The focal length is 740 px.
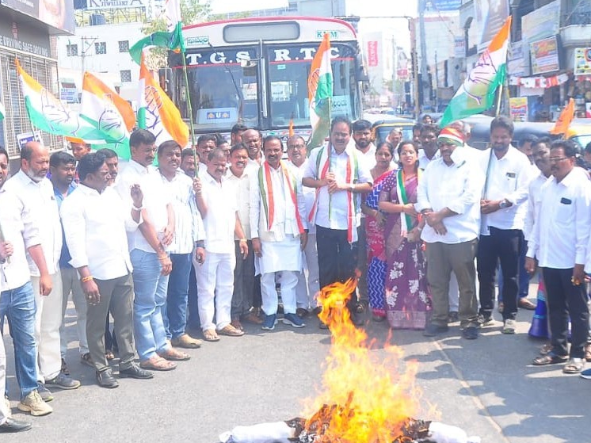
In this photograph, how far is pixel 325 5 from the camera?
64087 millimetres

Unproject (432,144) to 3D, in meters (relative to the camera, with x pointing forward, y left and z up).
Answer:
(8.04, -1.48, 0.83)

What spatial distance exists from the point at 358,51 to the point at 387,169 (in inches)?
153

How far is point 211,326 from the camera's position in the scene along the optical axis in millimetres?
7411

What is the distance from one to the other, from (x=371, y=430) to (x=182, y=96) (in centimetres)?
766

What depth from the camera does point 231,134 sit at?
9351 millimetres

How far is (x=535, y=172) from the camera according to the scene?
24.6 ft

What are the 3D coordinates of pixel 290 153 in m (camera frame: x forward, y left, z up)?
(8.05, 0.06, 0.74)

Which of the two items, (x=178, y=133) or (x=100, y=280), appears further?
(x=178, y=133)

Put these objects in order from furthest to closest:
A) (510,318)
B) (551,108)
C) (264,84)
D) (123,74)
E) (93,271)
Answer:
1. (123,74)
2. (551,108)
3. (264,84)
4. (510,318)
5. (93,271)

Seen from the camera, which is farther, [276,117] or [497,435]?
[276,117]

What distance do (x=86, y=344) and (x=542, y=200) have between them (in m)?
4.32

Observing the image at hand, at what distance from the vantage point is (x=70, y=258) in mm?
5999

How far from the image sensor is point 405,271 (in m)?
7.47

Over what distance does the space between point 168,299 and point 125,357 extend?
40.2 inches

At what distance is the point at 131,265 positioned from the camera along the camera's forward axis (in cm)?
622

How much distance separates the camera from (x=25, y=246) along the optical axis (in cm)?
564

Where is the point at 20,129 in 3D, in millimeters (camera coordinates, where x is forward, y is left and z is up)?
(12404, 4649, 1552)

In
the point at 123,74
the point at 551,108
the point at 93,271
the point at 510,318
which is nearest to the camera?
the point at 93,271

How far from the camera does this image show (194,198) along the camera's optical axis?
720 centimetres

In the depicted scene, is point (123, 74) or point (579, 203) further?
point (123, 74)

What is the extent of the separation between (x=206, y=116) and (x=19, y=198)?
17.9 ft

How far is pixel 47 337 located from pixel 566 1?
27.9 m
